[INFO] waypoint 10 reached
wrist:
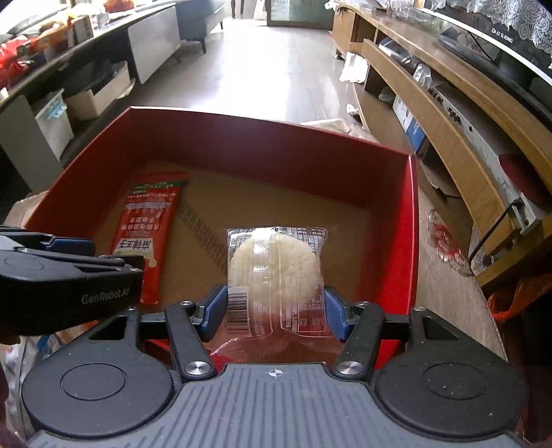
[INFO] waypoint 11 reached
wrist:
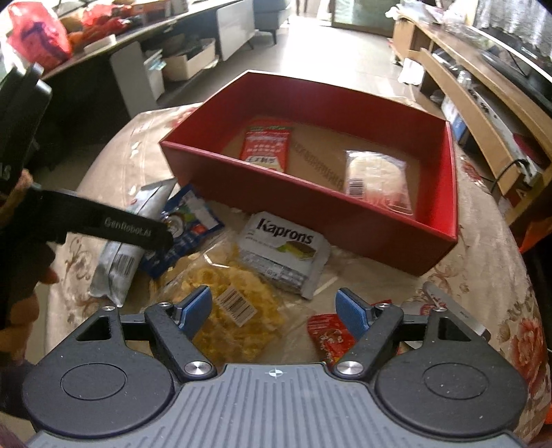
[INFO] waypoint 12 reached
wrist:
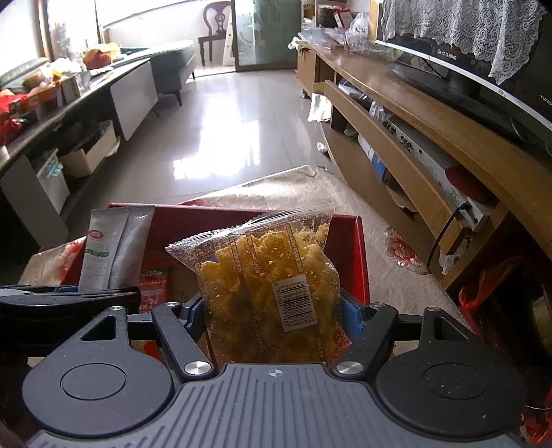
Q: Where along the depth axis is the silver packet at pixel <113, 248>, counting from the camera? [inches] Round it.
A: 7
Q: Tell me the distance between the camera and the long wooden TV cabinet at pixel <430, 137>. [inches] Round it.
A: 12
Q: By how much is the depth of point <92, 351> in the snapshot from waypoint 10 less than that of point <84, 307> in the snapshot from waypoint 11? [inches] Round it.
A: 6
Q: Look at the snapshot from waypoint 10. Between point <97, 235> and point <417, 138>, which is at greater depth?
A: point <417, 138>
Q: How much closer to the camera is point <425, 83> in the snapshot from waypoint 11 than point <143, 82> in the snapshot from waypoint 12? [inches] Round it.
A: 13
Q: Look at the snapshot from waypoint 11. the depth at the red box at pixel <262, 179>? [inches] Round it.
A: 8
